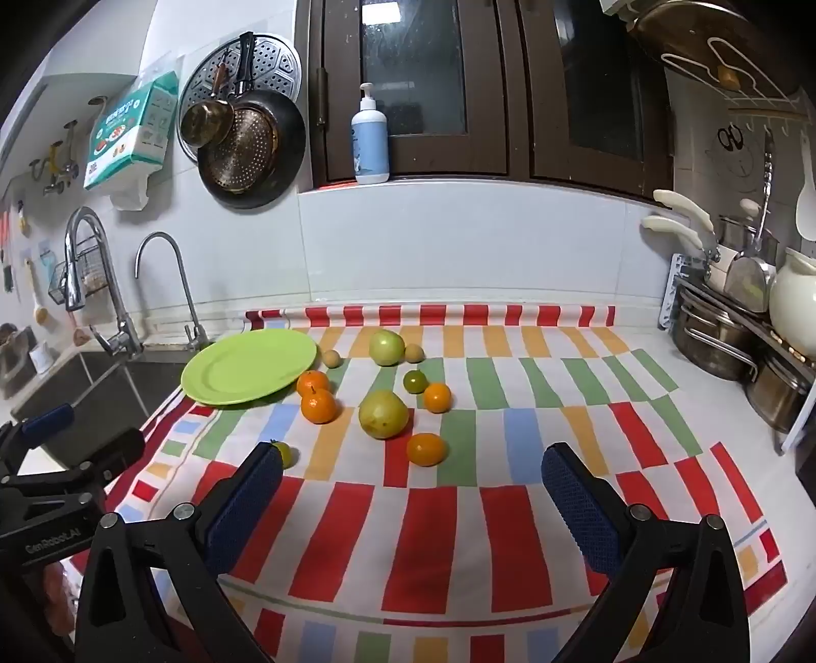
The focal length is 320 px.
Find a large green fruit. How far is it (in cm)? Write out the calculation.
Location: (383, 415)
Endpoints: (365, 397), (399, 432)
Span in pixels = √((399 − 365)² + (432 − 397)²) = 49 px
Real span ≈ 4.8 cm
Depth = focal length × real span ÷ span in pixels = 320 × 4.8 ÷ 49 = 31.3 cm
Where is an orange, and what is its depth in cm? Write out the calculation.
Location: (426, 450)
Endpoints: (406, 449), (448, 449)
Span in pixels = 448 − 406 = 42 px
Real span ≈ 3.7 cm
Depth = focal length × real span ÷ span in pixels = 320 × 3.7 ÷ 42 = 28.2 cm
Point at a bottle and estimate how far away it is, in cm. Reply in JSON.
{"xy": [370, 125], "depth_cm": 40.6}
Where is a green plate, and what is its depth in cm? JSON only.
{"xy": [245, 366], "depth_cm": 43.2}
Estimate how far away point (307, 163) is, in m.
0.47
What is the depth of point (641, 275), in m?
0.48
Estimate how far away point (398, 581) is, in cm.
17.9
